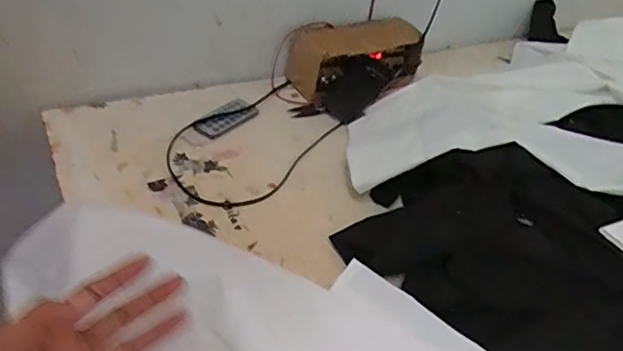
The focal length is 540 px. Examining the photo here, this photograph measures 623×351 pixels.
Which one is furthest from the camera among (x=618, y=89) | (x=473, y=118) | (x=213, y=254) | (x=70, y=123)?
(x=618, y=89)

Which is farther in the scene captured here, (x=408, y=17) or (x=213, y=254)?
(x=408, y=17)

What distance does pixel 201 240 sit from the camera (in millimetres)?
491

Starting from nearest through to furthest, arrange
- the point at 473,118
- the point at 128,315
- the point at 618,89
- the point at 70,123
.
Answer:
the point at 128,315
the point at 473,118
the point at 70,123
the point at 618,89

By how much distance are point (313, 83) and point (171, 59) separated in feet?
0.578

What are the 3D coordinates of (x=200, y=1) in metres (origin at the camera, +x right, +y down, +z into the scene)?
(-0.122, -0.192, 0.596)

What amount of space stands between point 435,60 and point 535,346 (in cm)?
51.0

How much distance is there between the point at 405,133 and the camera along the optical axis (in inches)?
22.24

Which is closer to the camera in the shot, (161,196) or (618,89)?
(161,196)

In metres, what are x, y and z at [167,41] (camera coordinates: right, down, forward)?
(-0.166, -0.154, 0.620)

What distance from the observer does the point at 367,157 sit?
1.851 ft

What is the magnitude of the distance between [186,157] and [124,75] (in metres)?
0.133

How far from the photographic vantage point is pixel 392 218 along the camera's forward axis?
53.7cm

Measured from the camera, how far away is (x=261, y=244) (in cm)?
51.9

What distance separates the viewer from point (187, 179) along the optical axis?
0.569 metres

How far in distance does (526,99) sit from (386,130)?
211mm

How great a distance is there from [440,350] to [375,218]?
0.531ft

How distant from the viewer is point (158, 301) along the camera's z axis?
0.353 m

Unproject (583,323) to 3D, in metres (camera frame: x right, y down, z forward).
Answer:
(0.221, 0.120, 0.438)

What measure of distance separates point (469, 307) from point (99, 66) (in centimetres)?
45.6

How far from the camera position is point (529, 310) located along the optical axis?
453 millimetres

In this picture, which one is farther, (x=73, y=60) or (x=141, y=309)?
(x=73, y=60)

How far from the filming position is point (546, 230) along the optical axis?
481 millimetres
